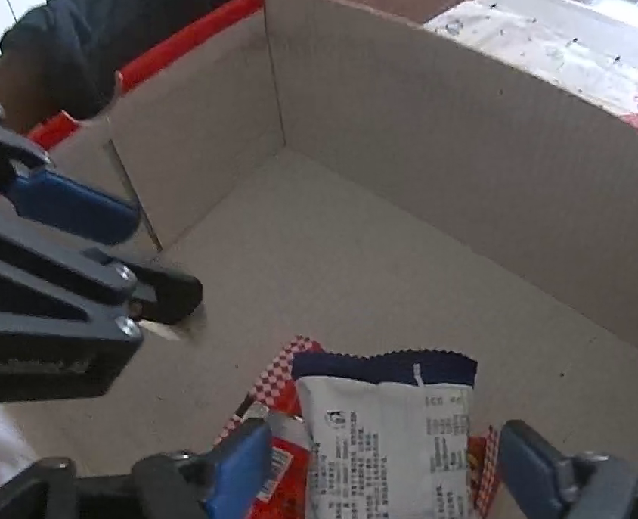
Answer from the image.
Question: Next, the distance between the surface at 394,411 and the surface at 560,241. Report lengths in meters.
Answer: 0.109 m

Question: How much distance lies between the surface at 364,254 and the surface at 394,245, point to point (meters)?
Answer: 0.016 m

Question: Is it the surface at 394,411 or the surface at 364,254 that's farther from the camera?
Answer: the surface at 364,254

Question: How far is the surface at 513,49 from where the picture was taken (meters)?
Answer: 0.381 m

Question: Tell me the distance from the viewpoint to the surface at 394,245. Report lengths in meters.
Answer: 0.280 m

